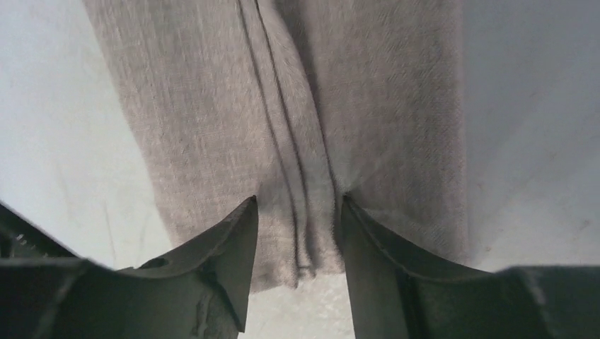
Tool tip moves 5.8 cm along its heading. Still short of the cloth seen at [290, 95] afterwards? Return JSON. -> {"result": false}
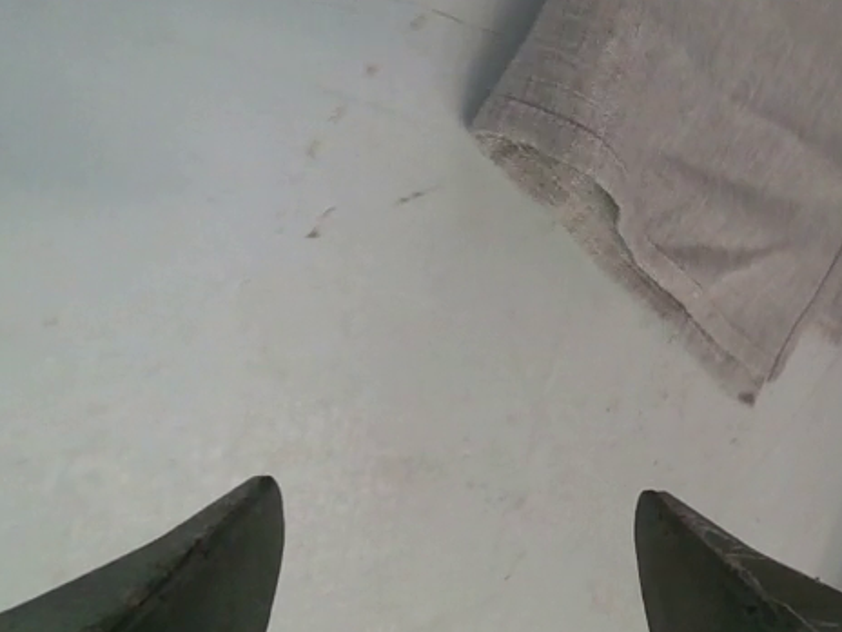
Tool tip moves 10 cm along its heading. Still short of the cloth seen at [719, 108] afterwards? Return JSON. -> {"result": true}
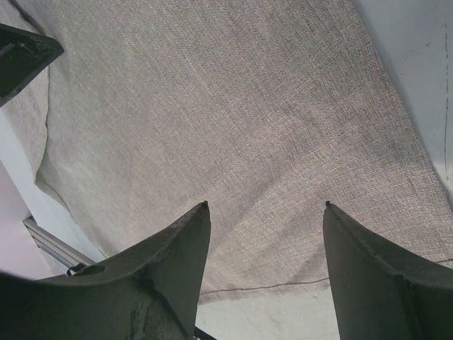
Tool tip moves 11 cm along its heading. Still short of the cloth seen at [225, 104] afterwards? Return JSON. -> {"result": false}
